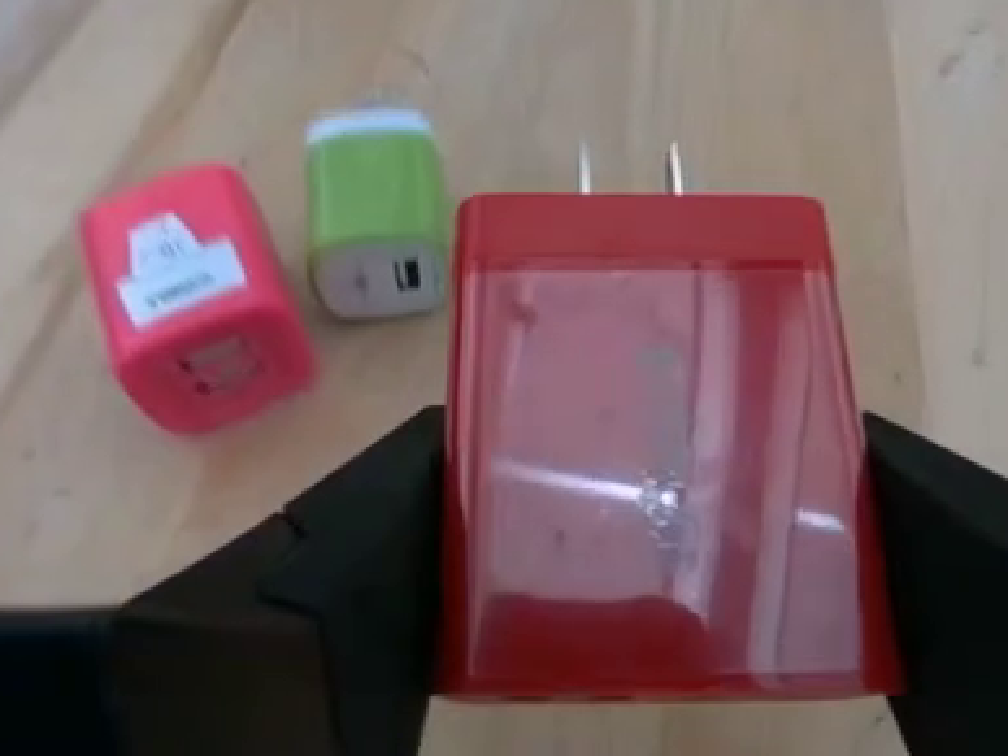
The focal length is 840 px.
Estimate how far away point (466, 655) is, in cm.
7.4
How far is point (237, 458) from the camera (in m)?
0.170
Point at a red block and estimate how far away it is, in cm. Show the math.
Pixel: (650, 448)
Edge pixels: (670, 193), (670, 700)
Size in the image = 700 - 193 = 507 px
True size ≈ 5.2 cm
Depth = focal length · true size / size in the image = 840 · 5.2 / 507 = 8.6 cm
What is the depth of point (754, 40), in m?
0.247
